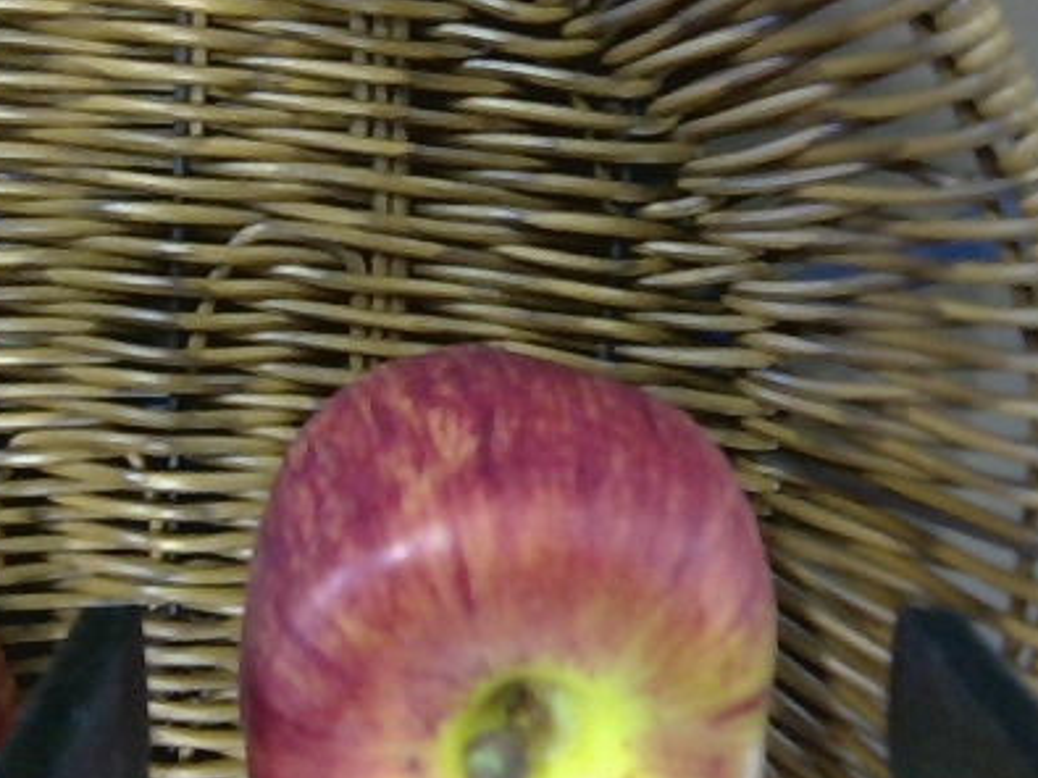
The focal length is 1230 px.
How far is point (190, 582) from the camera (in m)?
0.194
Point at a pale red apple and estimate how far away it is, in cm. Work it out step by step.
Location: (513, 621)
Edge pixels: (248, 609), (773, 609)
Apparent size = 773 - 248 = 525 px
Actual size ≈ 5.8 cm
Distance = focal length · actual size / apparent size = 1230 · 5.8 / 525 = 13.6 cm
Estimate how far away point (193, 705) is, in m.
0.201
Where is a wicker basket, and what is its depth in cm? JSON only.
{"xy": [335, 85], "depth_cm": 17.8}
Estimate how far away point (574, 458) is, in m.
0.131
